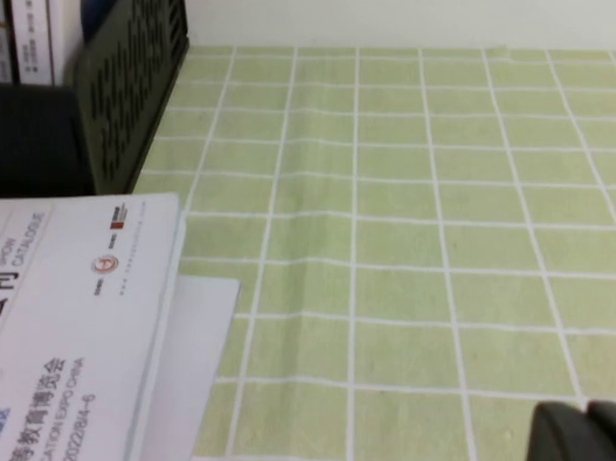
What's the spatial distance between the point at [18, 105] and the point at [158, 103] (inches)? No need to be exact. 7 in
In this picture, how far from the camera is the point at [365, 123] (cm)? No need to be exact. 50 cm
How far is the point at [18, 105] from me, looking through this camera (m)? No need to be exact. 0.33 m
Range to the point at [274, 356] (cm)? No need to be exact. 33 cm
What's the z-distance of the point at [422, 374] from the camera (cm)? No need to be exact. 32 cm
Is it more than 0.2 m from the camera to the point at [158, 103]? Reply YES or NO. YES
